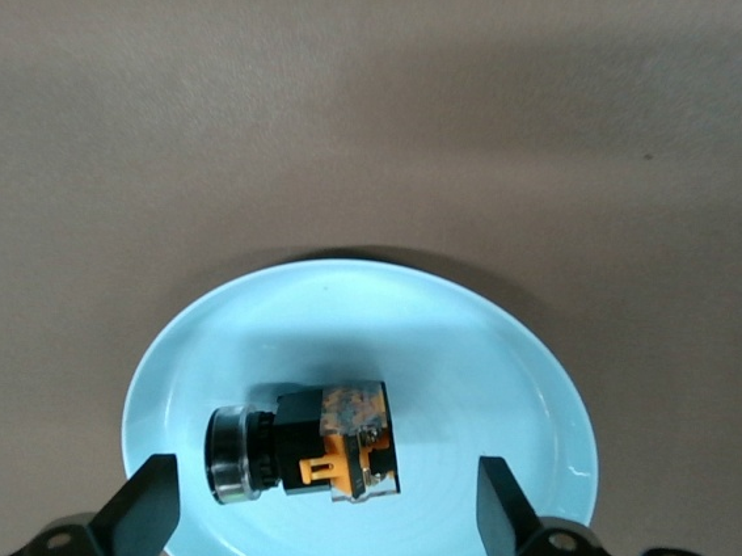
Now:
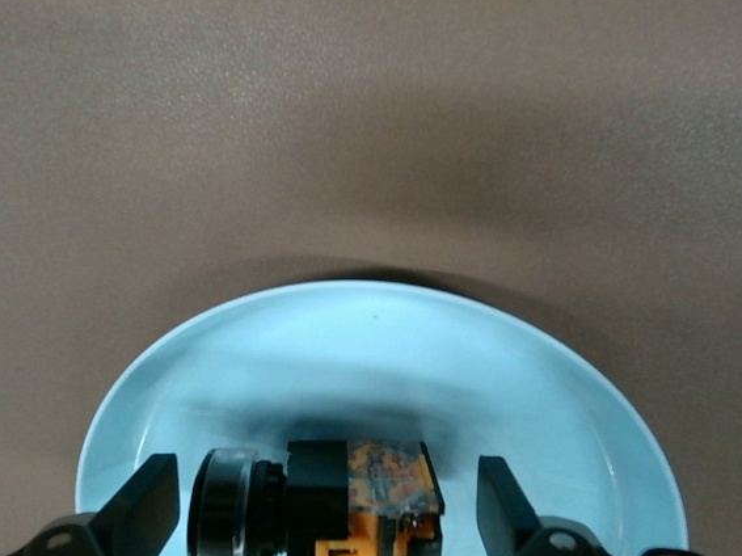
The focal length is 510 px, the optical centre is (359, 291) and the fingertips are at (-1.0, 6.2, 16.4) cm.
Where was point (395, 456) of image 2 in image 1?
[360, 395]
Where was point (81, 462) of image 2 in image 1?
[124, 429]
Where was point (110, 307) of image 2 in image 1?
[126, 310]
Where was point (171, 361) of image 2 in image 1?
[178, 343]
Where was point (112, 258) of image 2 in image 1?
[120, 274]
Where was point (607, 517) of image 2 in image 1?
[541, 431]
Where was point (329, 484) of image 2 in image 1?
[307, 419]
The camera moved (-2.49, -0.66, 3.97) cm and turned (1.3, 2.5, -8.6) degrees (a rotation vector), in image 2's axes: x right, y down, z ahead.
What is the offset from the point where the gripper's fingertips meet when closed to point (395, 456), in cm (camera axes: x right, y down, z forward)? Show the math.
Match in image 1: (360, 395)
Lens distortion: small
Without the rotation = (360, 395) rotated by (-1.3, -2.5, 8.6) degrees = (321, 405)
Shift in x = 321 - 395 = -74 px
Pixels from centre = 321 - 359 = -38 px
Depth = (focal length * move right - pixels from centre * move ahead) / shift = (510 * (-2.49) - (-38) * 3.97) / (-74) = (-1269.9 - (-150.86)) / (-74) = -1119.04 / (-74) = 15.1 cm
Right of the camera = (x - centre x) * depth / focal length = (395 - 359) * 15.1 / 510 = 1.1 cm
Down from the camera = (y - centre y) * depth / focal length = (456 - 291) * 15.1 / 510 = 4.9 cm
Offset = (right, down, depth) - fingertips = (1.1, 4.9, 15.1) - (-1.0, 6.2, 16.4) = (2.1, -1.3, -1.3) cm
Between the fingers? maybe
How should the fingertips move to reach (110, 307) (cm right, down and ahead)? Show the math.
Match in image 1: (126, 310)
Lens distortion: small, but there's too little parallax to triangulate reliably
Estimated depth ≈ 15.7 cm
Right of the camera = (x - centre x) * depth / focal length = (110 - 359) * 15.7 / 510 = -7.7 cm
Down from the camera = (y - centre y) * depth / focal length = (307 - 291) * 15.7 / 510 = 0.5 cm
Offset = (right, down, depth) - fingertips = (-7.7, 0.5, 15.7) - (-1.0, 6.2, 16.4) = (-6.7, -5.7, -0.7) cm
Between the fingers? no
